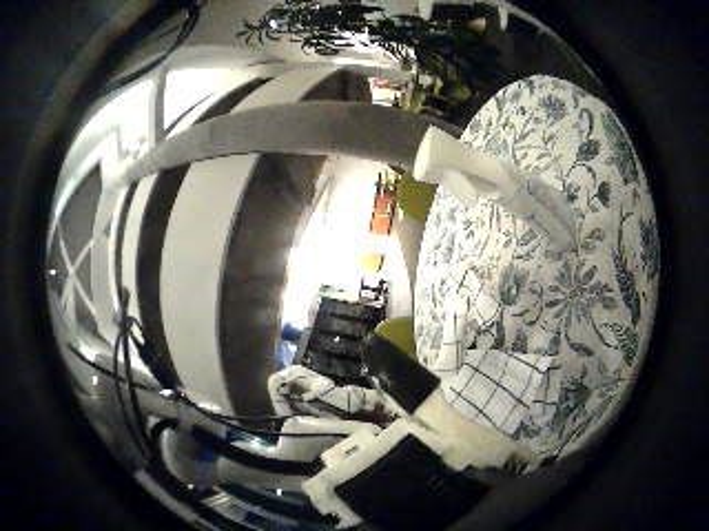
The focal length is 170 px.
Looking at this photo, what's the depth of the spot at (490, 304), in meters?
0.265 m

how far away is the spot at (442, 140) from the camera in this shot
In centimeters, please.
11.6 cm

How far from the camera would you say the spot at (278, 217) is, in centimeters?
242.9 cm

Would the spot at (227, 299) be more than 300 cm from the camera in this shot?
no

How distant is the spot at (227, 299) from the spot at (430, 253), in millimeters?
2137 mm

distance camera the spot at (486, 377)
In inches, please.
8.2 in

